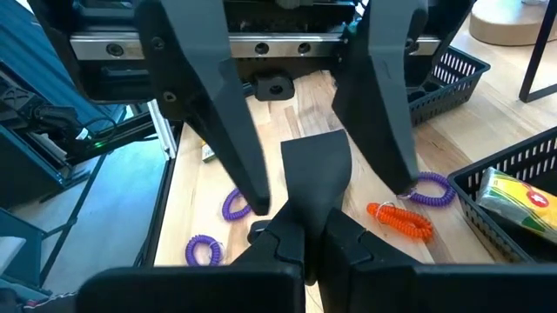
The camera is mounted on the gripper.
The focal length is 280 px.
How wide is the orange coil, for grasping purposes (inches)? Answer in JSON. Answer: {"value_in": 0.9}
please estimate depth for the orange coil
I need it in inches. Answer in JSON. Answer: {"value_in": 11.1}
